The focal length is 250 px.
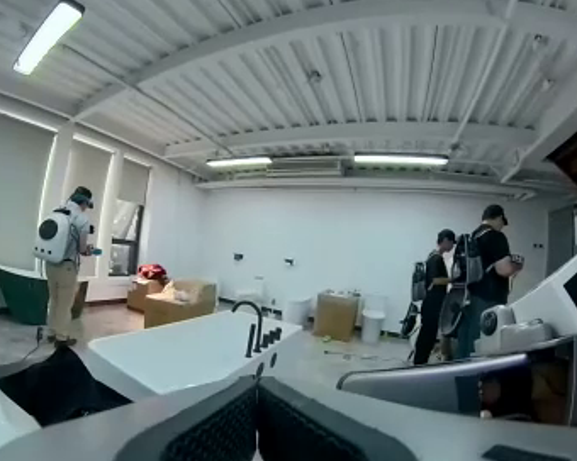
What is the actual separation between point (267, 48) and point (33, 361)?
3.458 meters

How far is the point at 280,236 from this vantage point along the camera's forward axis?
5135 mm

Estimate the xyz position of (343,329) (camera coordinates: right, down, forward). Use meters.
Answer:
(0.882, 1.524, 3.788)

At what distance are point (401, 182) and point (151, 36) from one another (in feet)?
13.195

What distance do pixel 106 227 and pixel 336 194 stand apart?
4.184 meters

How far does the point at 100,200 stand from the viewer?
3.567m

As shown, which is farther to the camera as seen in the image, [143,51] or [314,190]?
[314,190]

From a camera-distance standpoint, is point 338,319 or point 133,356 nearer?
point 133,356

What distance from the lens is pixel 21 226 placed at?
2353mm

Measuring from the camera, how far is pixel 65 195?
2954 millimetres

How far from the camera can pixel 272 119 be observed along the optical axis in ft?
11.070

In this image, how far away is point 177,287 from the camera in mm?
3182

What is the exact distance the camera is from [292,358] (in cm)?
200.7

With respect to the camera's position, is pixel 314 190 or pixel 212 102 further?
pixel 314 190

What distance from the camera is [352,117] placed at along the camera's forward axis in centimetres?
316.3

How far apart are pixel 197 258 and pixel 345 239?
3306mm

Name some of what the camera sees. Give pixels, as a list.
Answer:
- bag (65, 382)

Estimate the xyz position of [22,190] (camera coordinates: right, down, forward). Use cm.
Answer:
(-347.4, -63.8, 235.2)
